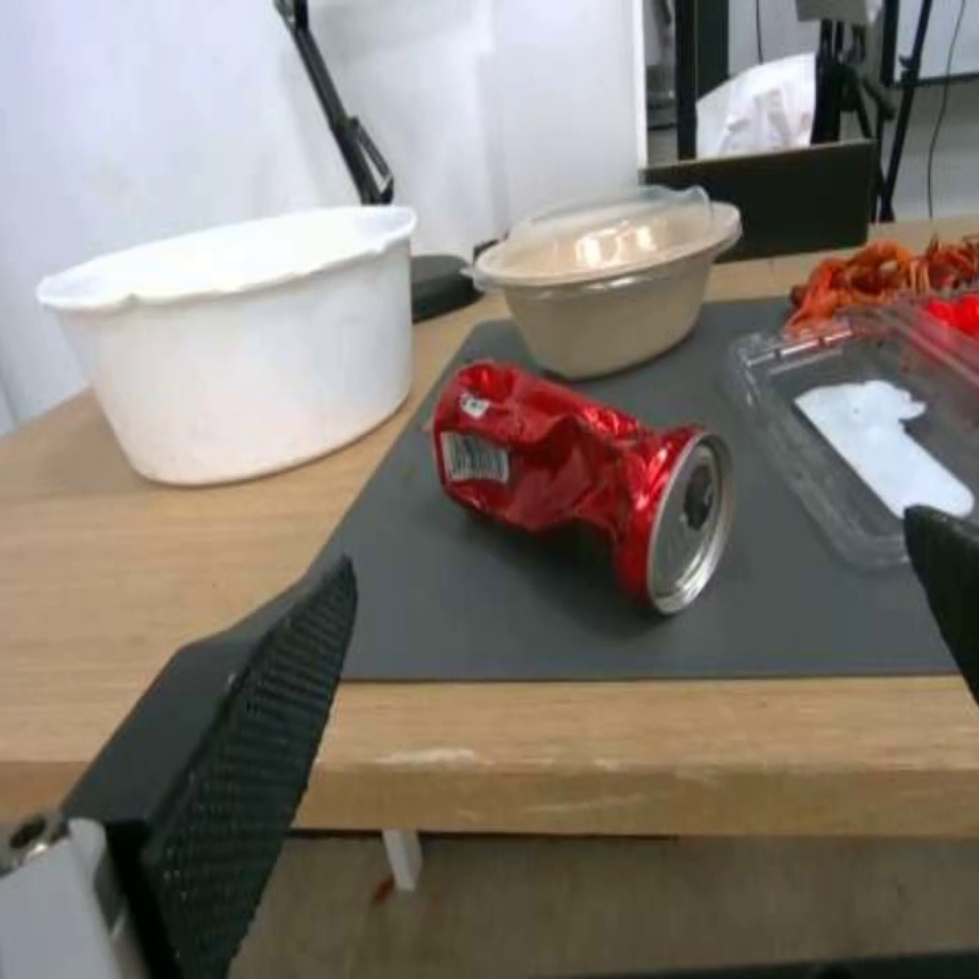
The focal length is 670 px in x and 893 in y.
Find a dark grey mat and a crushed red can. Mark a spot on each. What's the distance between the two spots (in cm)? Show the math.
Dark grey mat: at (488, 613), depth ≈ 25.4 cm
Crushed red can: at (585, 476), depth ≈ 24.3 cm
Gap across the image ≈ 5.3 cm
Depth gap = 25.4 - 24.3 = 1.1 cm
Total distance = sqrt(gap across the image^2 + depth gap^2) = sqrt(5.3^2 + 1.1^2) = 5.4 cm
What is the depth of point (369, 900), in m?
1.095
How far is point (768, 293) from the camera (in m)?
0.574
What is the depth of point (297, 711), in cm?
9.5
